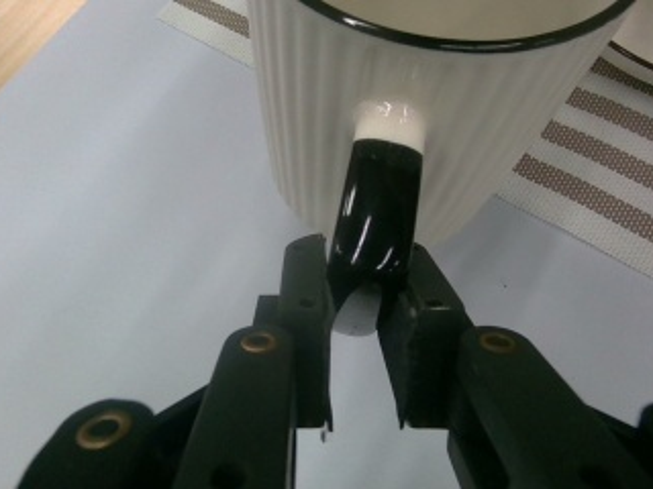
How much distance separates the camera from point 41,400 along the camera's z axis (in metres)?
0.190

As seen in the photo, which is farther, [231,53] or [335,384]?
[231,53]

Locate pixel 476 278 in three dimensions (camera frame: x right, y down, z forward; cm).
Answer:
(6.4, 1.4, 19.3)

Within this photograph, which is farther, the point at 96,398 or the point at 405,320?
the point at 96,398

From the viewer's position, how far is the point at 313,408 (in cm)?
7.5

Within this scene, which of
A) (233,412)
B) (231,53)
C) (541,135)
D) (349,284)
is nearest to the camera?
(233,412)

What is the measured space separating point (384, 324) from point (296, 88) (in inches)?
1.99

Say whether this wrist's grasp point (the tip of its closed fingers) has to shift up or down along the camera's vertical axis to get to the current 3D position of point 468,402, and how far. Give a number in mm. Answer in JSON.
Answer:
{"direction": "down", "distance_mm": 17}

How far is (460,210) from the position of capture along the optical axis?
12.8 centimetres

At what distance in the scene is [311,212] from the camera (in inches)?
5.33

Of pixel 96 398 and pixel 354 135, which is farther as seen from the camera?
pixel 96 398

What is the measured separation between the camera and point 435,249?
19.8 cm

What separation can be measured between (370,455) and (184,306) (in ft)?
0.333

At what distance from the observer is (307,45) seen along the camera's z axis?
74mm

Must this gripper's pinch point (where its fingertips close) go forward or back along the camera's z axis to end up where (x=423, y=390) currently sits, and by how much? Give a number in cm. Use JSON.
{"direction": "back", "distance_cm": 3.5}

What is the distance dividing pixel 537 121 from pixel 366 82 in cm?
5.4

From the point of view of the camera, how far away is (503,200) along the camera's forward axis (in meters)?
0.203

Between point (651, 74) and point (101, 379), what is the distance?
26.5cm

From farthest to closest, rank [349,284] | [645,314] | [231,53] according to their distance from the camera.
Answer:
1. [231,53]
2. [645,314]
3. [349,284]

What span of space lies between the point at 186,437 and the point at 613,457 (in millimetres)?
54

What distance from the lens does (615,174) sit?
202mm

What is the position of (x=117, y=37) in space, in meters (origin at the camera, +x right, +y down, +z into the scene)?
(-0.123, -0.121, 0.253)

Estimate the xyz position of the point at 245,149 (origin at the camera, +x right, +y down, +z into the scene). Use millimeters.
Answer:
(-41, -48, 222)

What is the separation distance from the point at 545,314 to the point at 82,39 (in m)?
0.287

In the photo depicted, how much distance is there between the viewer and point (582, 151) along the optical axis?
0.207 metres

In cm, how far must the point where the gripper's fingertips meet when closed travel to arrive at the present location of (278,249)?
9.5

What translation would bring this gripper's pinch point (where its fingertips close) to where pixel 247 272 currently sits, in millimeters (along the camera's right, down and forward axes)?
(-41, 5, 88)
